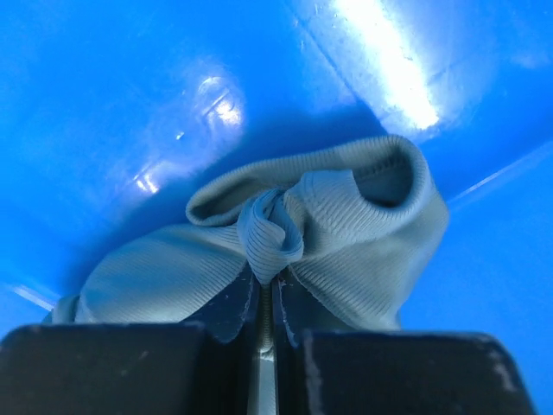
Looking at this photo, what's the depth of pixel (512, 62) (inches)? About 6 inches.
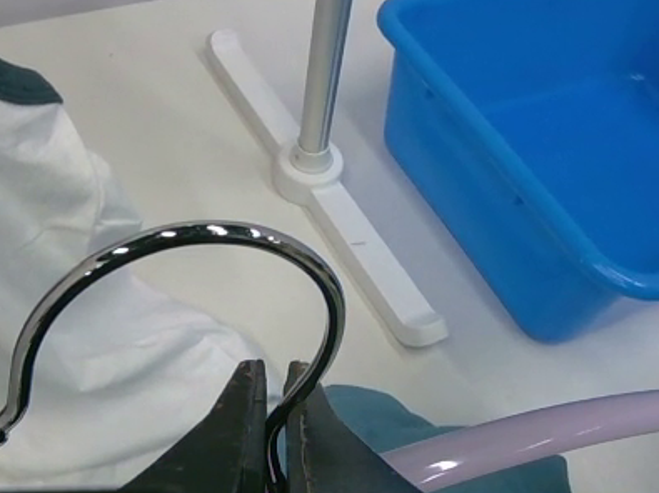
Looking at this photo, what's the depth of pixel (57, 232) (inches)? About 11 inches.
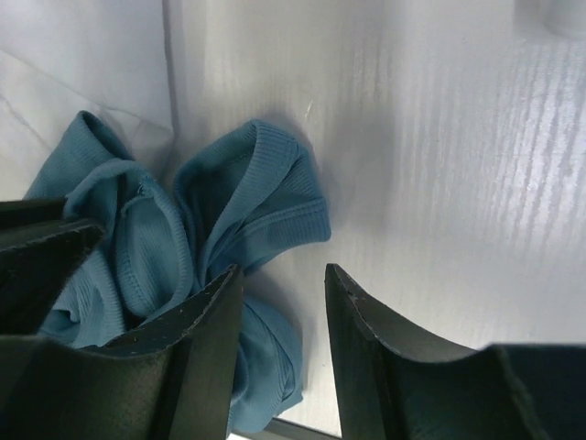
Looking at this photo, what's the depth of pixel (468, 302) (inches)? About 7 inches.
